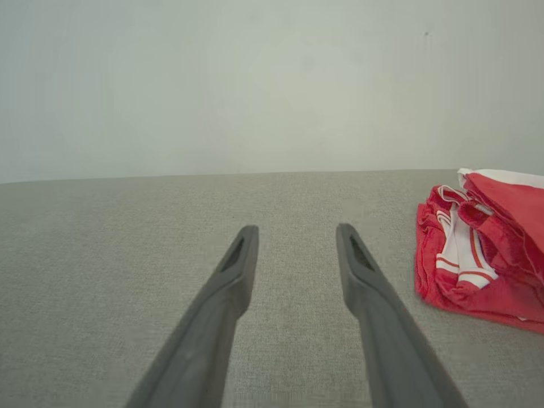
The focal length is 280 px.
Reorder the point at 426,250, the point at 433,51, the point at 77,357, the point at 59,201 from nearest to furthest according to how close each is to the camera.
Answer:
the point at 77,357 < the point at 426,250 < the point at 59,201 < the point at 433,51

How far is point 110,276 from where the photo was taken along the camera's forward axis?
28.7cm

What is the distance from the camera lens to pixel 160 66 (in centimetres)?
58.0

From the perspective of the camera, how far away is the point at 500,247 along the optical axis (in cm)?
20.0

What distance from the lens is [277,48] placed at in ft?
1.734

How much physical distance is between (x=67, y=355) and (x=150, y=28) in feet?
1.838

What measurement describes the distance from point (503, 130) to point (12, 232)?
0.866m

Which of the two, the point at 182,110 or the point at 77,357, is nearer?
the point at 77,357

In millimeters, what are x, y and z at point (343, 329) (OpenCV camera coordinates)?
(56, 99, 213)

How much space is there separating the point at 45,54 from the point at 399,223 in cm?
76.0

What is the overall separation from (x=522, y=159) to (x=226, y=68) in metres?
0.681

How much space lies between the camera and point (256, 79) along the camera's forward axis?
1.847 ft

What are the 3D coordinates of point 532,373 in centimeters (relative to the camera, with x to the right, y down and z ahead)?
(18.3, 12.0, 16.8)

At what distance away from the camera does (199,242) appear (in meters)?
0.315

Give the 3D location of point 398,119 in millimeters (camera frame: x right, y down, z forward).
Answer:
(268, -181, 559)

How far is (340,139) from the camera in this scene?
0.600m

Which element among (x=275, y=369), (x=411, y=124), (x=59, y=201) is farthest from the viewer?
(x=411, y=124)

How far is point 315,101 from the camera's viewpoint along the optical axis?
56.8cm

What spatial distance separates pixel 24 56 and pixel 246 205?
62.6 centimetres

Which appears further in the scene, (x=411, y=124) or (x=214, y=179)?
(x=411, y=124)

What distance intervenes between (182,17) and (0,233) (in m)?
0.452

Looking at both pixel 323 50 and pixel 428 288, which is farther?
pixel 323 50

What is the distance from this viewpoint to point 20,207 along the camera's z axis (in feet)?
1.458
